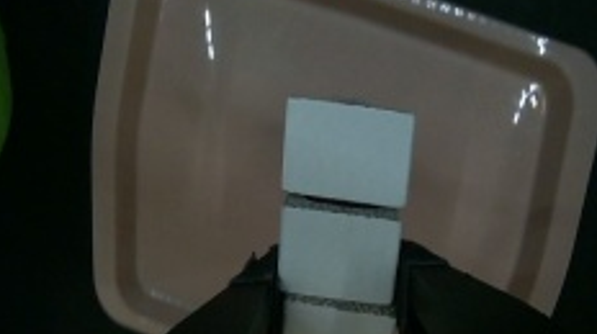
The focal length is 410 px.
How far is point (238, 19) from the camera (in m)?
0.189
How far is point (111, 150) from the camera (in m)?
0.199
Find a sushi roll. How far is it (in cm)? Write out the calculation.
Pixel: (343, 193)
Edges: (280, 271), (393, 279)
Span in the image = √((393 - 280)² + (279 - 271)²) = 113 px
Physical span ≈ 3.3 cm
Depth = focal length × physical span / span in the image = 410 × 3.3 / 113 = 12.0 cm
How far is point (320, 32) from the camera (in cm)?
18.5
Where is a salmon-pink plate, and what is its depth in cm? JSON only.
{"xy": [217, 42], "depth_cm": 19.2}
